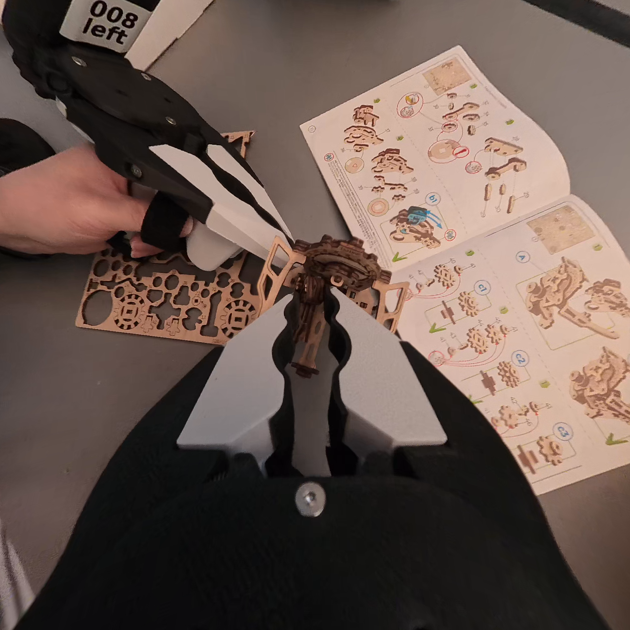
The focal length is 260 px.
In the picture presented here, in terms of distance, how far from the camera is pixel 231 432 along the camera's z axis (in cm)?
6.6

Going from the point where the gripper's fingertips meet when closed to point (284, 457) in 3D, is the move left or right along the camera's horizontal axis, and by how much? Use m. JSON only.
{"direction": "left", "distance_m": 0.019}

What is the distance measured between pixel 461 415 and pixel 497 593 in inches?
1.41

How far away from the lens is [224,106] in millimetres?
243

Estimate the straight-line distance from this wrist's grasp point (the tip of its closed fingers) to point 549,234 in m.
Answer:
0.16

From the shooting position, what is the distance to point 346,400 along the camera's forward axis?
0.07m

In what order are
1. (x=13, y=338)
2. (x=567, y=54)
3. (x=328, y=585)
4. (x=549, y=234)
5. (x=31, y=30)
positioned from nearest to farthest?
1. (x=328, y=585)
2. (x=31, y=30)
3. (x=549, y=234)
4. (x=567, y=54)
5. (x=13, y=338)

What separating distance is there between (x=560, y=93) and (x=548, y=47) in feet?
0.14

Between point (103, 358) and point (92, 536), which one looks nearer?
point (92, 536)

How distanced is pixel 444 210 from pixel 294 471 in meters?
0.20

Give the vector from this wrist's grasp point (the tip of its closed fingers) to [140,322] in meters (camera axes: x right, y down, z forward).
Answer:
(-0.140, 0.019, 0.061)

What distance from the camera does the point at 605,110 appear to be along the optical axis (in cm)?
18.1

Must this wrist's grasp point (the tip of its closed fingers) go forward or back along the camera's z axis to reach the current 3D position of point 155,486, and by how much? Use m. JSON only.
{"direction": "back", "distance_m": 0.097}

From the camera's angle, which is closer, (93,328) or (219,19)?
(93,328)

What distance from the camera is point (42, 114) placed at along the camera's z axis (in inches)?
11.33

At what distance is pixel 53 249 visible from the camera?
19.4 cm

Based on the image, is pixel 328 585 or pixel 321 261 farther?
pixel 321 261

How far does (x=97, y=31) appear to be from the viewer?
0.443 ft

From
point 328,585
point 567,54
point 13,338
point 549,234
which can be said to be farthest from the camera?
point 13,338

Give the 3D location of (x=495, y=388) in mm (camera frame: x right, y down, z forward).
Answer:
(111, 45, 163)

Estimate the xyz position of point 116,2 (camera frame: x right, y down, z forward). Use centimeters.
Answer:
(-9.5, -15.0, 12.7)

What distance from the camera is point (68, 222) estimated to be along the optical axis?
161 millimetres

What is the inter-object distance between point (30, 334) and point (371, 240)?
0.30 meters

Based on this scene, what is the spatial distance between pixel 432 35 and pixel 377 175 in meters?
0.14

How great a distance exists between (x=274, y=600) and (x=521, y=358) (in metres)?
0.18

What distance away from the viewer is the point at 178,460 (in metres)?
0.06

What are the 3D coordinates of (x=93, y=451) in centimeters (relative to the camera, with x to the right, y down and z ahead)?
(-17.0, 10.5, 20.3)
